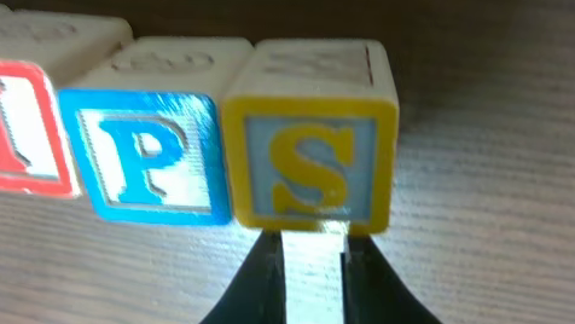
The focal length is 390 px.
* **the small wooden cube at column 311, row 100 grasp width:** 2.8 centimeters
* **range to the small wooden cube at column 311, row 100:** 6.2 centimeters
